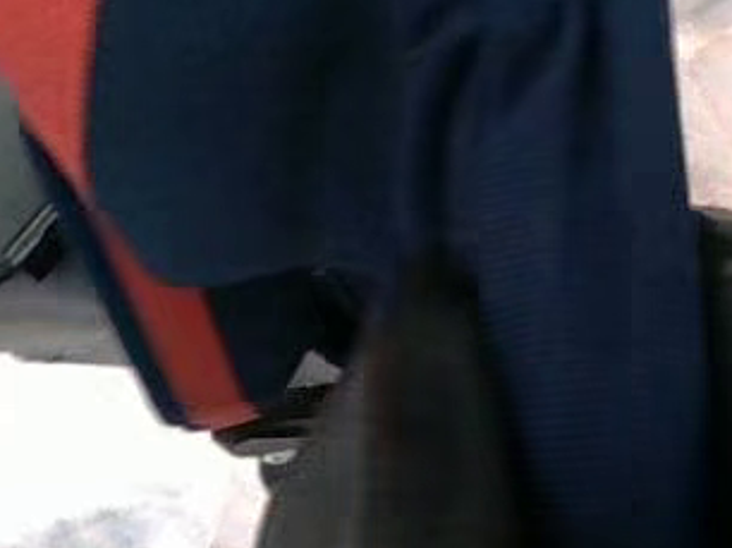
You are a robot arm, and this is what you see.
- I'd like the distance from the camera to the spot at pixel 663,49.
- about 6.9 centimeters
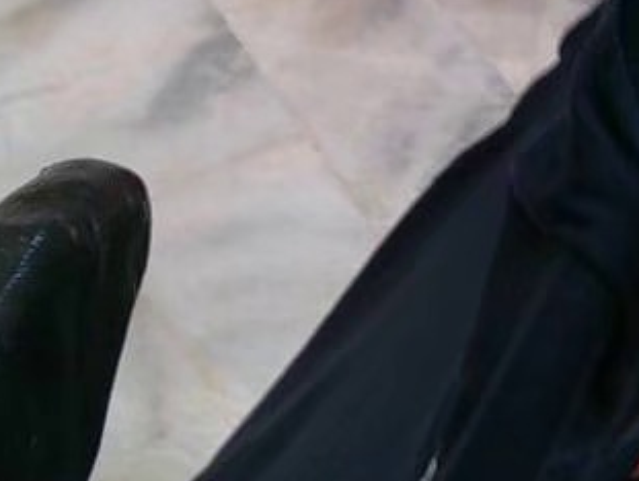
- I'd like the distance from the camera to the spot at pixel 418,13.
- about 121.2 centimeters
